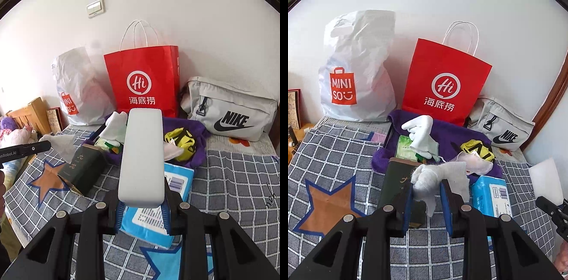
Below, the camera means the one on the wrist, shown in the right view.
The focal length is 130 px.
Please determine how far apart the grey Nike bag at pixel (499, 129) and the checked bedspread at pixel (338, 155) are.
536 mm
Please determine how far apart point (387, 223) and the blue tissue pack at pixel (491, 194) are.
267 mm
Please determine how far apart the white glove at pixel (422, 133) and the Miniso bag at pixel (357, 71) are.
212 mm
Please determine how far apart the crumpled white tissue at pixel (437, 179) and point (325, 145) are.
320 mm
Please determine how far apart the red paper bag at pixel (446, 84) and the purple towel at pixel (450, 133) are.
170 mm
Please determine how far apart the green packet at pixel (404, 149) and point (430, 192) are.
209 mm
